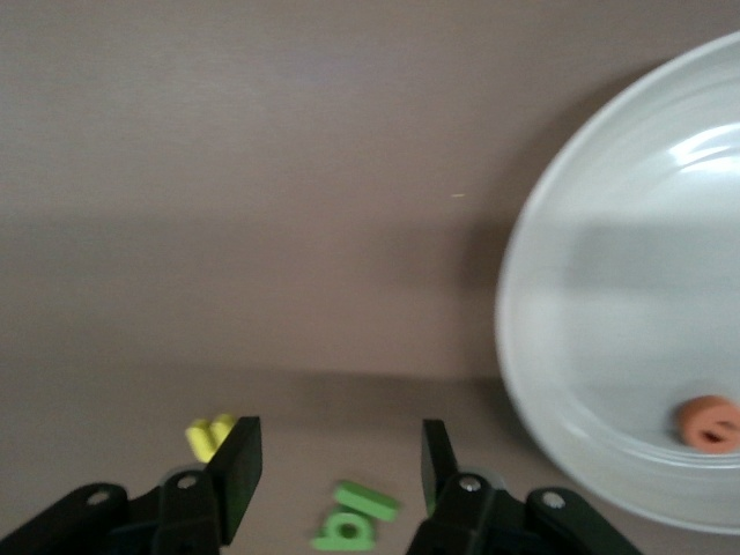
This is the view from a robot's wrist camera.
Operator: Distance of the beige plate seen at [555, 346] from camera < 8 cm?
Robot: Nope.
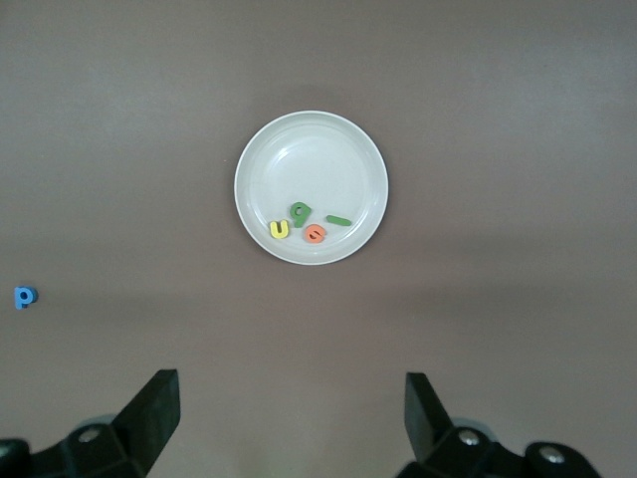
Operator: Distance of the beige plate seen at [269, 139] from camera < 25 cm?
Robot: Nope.
